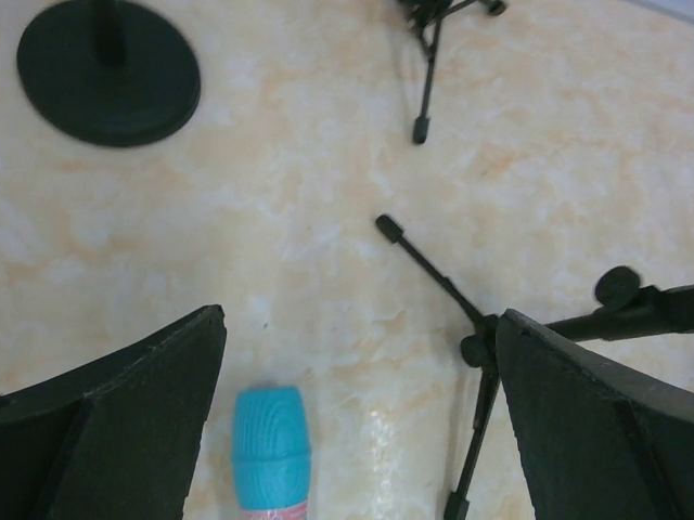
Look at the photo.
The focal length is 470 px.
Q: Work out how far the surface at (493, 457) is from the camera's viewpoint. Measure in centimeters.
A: around 33.0 centimetres
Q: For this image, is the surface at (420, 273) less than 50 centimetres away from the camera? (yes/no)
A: yes
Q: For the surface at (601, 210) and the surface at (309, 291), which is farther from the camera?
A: the surface at (601, 210)
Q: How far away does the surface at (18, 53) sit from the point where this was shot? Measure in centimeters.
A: around 28.8 centimetres
